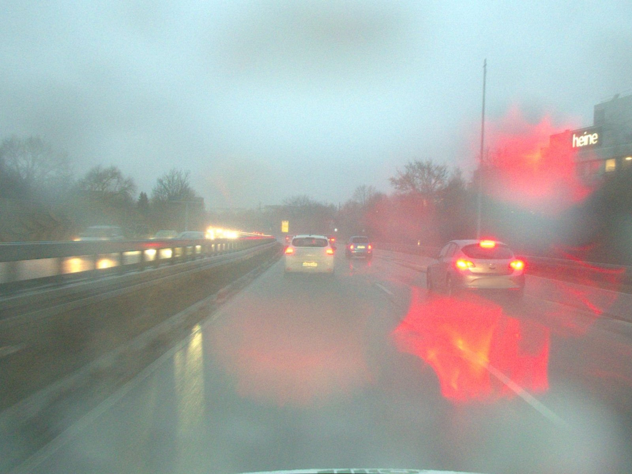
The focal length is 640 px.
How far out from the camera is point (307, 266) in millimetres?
20472

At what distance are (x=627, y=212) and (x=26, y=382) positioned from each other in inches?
984

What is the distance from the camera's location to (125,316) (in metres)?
10.8

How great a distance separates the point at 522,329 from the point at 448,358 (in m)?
6.46

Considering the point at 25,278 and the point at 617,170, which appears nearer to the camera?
the point at 25,278

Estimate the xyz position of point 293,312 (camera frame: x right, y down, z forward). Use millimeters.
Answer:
(-708, 2290, 20445)

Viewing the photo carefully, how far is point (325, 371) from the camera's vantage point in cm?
724

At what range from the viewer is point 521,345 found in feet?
45.4

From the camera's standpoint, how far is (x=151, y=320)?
10.7 meters

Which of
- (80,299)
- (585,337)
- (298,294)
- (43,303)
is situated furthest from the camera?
(298,294)

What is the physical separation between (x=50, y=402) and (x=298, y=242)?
1494cm

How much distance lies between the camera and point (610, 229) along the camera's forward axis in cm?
2803

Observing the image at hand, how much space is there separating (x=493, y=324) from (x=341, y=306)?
7.16 m

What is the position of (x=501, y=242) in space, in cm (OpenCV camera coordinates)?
(423, 13, 1442)

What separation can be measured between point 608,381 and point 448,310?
24.4ft

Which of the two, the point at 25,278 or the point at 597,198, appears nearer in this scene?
the point at 25,278

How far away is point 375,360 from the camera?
26.1ft

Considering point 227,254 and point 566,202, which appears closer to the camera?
point 227,254

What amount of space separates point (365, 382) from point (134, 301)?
23.5 feet

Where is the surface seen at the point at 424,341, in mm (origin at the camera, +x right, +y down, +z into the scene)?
(1607, 1486, 9446)

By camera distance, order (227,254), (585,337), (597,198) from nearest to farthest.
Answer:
(585,337), (227,254), (597,198)

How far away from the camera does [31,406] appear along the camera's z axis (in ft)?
18.6

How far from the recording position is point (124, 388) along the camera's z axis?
6.39 metres
